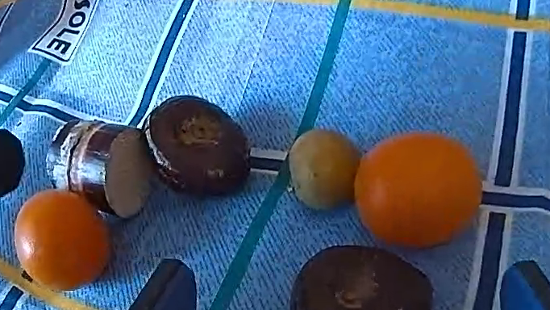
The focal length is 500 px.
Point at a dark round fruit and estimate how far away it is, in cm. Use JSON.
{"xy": [360, 305], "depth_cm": 12.0}
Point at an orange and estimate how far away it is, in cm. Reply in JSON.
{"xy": [418, 189], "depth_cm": 14.2}
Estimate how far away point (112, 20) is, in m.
0.23
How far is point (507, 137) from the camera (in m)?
0.18
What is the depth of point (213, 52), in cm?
21.8
